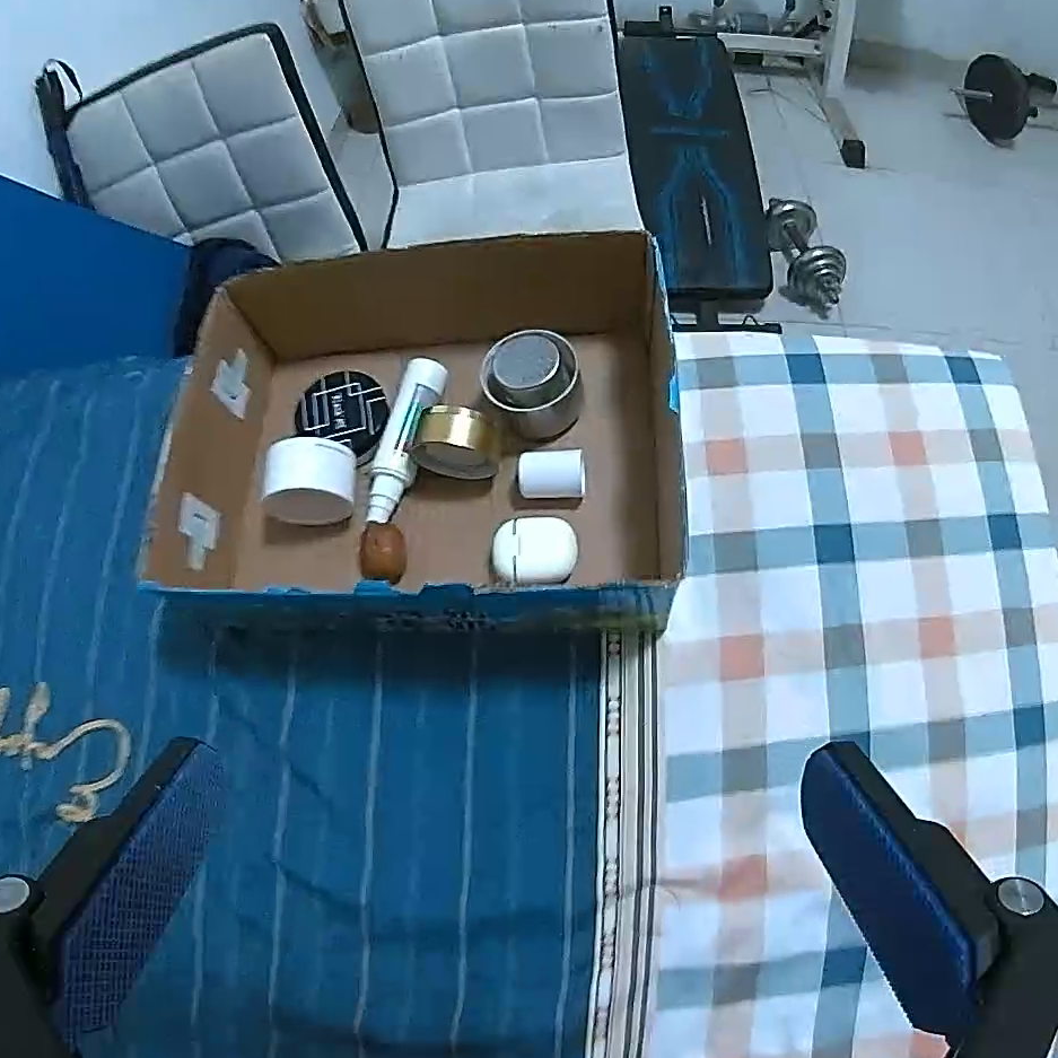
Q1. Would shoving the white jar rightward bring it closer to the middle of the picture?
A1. yes

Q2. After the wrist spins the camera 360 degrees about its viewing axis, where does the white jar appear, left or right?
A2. left

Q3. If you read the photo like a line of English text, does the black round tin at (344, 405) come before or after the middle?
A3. before

